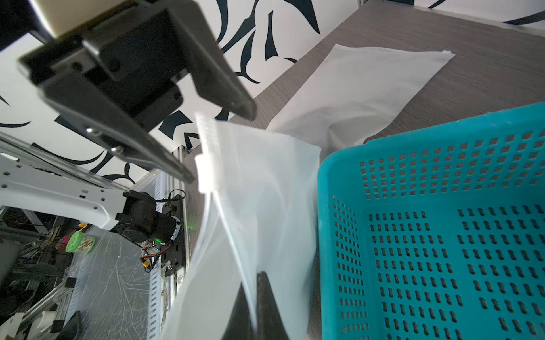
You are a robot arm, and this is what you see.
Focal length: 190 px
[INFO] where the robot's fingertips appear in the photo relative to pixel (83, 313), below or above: above
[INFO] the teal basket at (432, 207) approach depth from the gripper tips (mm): 147
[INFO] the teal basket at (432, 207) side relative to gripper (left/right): right
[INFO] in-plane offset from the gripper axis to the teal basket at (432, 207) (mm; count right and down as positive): 225, 65
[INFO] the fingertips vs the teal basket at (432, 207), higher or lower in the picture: lower
